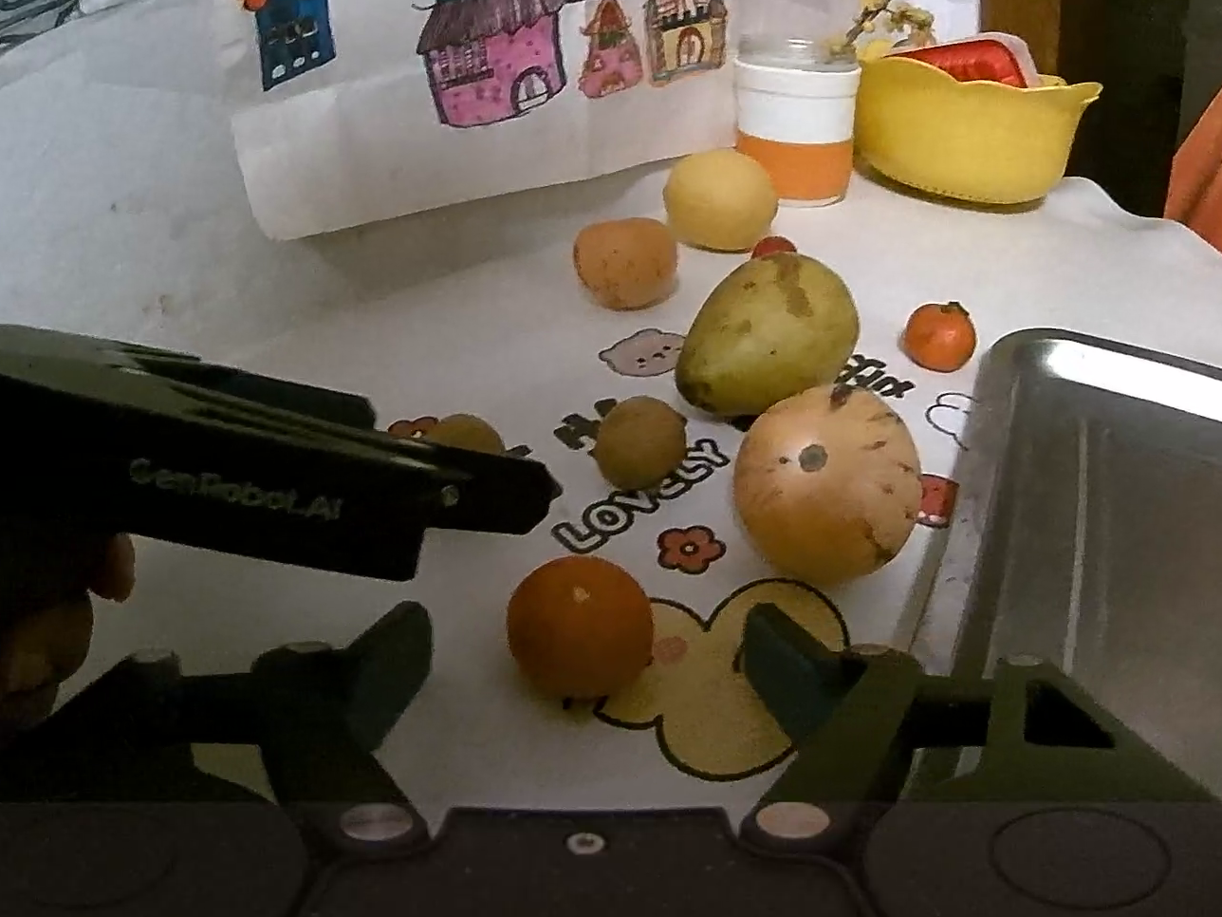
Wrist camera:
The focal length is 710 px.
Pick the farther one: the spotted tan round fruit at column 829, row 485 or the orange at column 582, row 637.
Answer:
spotted tan round fruit
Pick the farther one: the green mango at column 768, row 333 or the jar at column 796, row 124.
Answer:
jar
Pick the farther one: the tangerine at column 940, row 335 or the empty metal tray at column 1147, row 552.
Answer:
tangerine
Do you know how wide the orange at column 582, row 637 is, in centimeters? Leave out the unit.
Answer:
3.2
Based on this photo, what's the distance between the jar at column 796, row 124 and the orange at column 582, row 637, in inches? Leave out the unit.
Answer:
14.8
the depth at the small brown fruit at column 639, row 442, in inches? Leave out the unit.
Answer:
8.2
